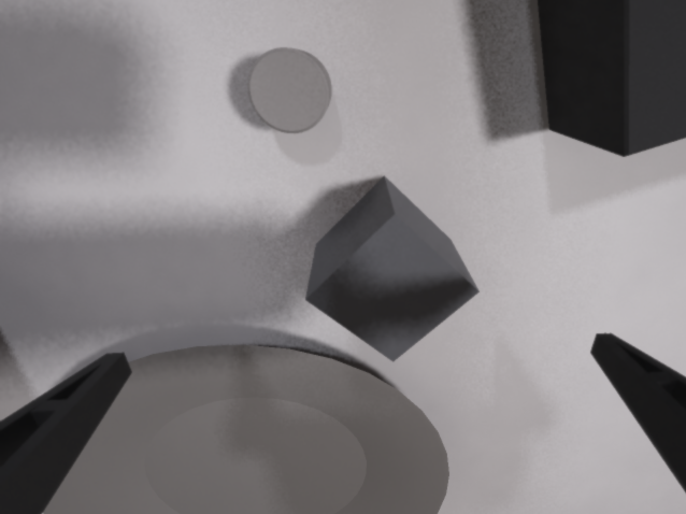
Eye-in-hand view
Right or left: which way to slide the gripper toward the cylinder? Answer: Left.
Robot, how far forward along the approach axis is the plate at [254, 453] from your fingertips in cm? Answer: Around 7.0 centimeters.
Given the gripper's current pointing direction, how far ahead of the fingertips is the cylinder in cm? Answer: Around 5.5 centimeters.
Up or down, and how much, to bring the fingers in line with the cylinder in the wrist camera picture in cm? Answer: Up: 5.2 centimeters.
How far do the fingertips need to slide left or right to match up with the plate in cm? Answer: Left: 6.4 centimeters.
